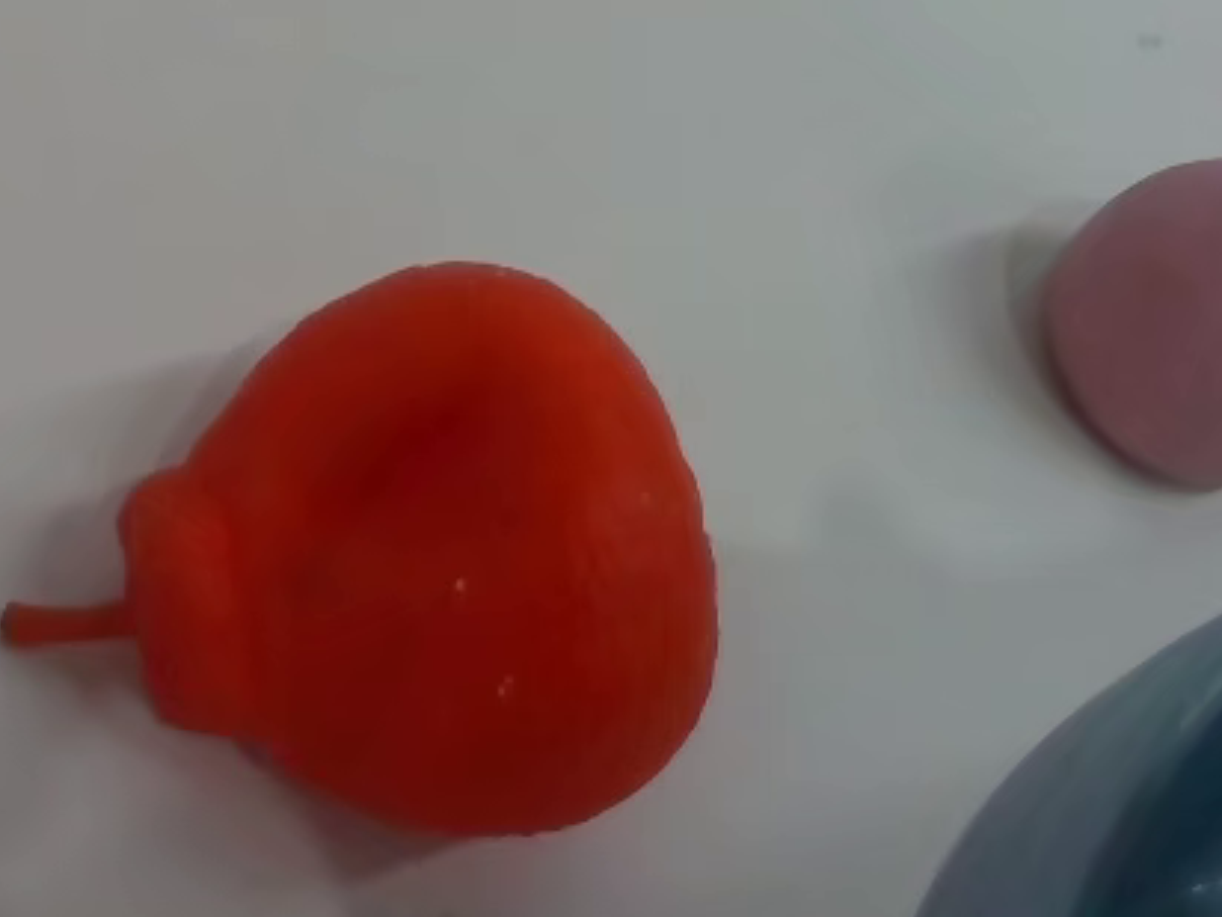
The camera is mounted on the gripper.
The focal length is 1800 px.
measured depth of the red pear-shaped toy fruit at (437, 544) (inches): 9.4
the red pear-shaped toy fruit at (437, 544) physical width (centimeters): 8.0
